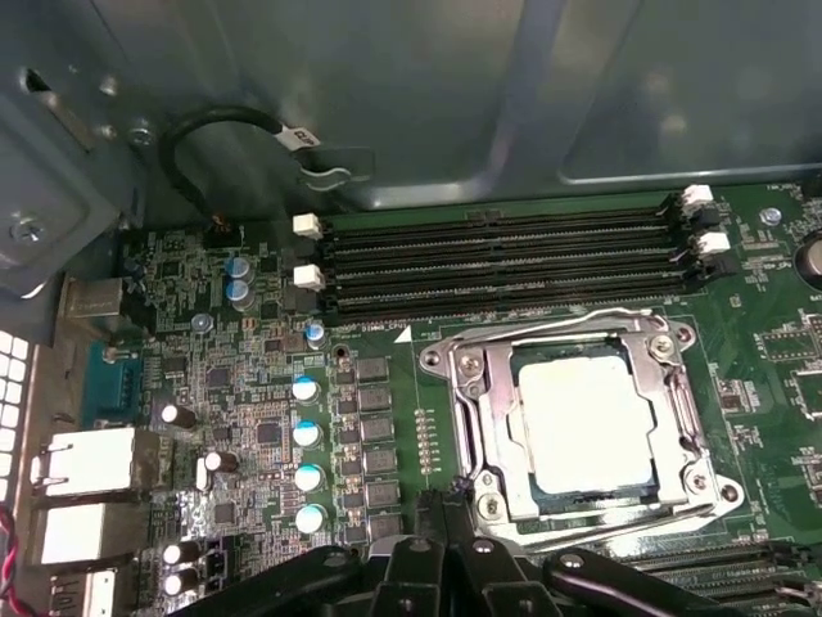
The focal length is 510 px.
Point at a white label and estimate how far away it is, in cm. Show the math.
Pixel: (298, 138)
Opposite edges: (280, 142), (314, 135)
Size in pixels = sqrt((314 - 280)^2 + (142 - 135)^2) = 35 px
Physical size ≈ 1.1 cm
Distance = focal length * physical size / size in pixels = 510 * 1.1 / 35 = 16.0 cm
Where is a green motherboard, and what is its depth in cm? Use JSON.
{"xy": [754, 359], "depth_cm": 18.9}
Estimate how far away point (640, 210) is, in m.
0.204
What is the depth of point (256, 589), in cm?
8.9
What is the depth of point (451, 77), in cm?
14.9
